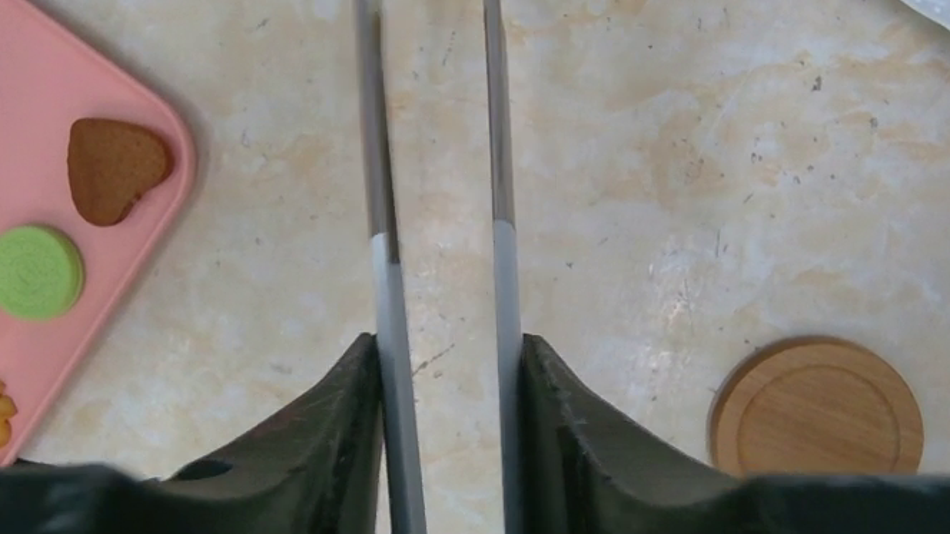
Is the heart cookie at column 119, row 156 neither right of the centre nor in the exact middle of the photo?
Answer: Yes
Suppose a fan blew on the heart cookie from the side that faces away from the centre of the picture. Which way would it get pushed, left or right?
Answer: Right
